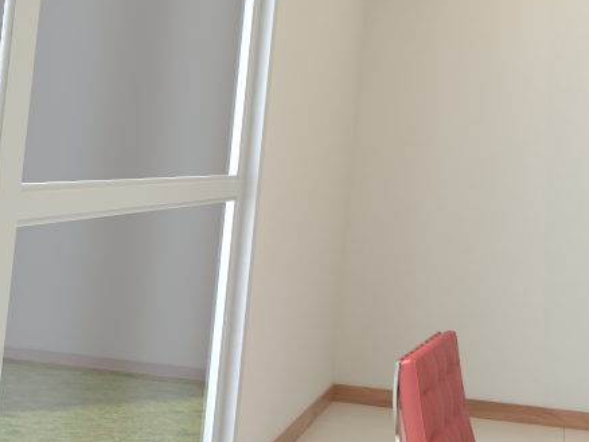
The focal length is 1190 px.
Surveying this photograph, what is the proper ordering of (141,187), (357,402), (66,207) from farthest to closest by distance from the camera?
(357,402) → (141,187) → (66,207)

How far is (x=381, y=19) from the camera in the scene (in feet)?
21.7

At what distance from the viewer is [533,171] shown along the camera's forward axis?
255 inches

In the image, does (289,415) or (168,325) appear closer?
(168,325)

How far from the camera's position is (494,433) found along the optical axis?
6.27 meters

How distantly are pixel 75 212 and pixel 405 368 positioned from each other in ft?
3.61

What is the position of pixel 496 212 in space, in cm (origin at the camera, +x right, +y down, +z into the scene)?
(112, -4, 653)

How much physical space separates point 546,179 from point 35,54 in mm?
4184

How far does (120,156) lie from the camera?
3375 mm

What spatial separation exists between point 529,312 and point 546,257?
0.32 metres

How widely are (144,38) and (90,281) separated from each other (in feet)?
2.33

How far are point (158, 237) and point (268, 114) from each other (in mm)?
1073

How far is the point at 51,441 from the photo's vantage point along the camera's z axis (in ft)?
10.4

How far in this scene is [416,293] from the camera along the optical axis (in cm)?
665

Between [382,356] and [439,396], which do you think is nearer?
[439,396]

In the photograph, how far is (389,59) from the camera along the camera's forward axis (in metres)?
6.62

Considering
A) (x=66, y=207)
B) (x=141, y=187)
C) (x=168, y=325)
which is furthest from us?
(x=168, y=325)

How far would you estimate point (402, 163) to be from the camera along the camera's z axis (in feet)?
21.8

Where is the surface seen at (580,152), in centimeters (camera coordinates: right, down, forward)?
(156, -37, 642)

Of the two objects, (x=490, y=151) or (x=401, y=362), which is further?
(x=490, y=151)

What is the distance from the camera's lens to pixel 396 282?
21.9 ft

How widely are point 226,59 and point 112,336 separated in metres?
1.22

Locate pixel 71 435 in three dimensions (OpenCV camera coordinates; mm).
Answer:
(-577, 557, 3285)
